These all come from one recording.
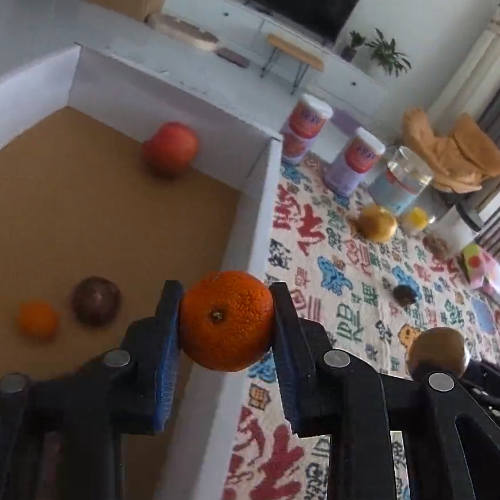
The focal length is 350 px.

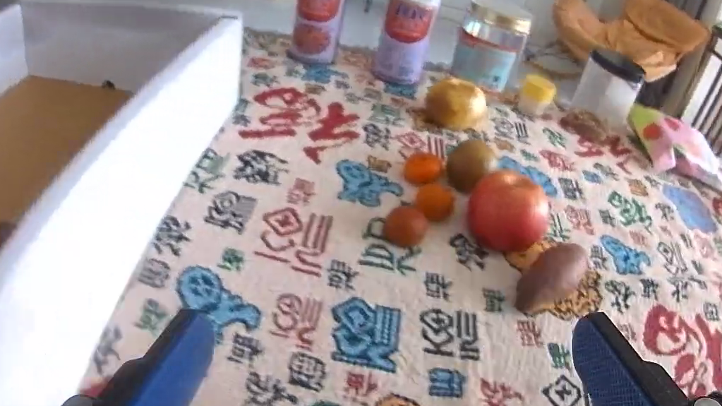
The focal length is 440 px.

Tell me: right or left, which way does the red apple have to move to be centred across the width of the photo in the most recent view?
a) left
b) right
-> a
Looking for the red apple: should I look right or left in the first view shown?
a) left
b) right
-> a
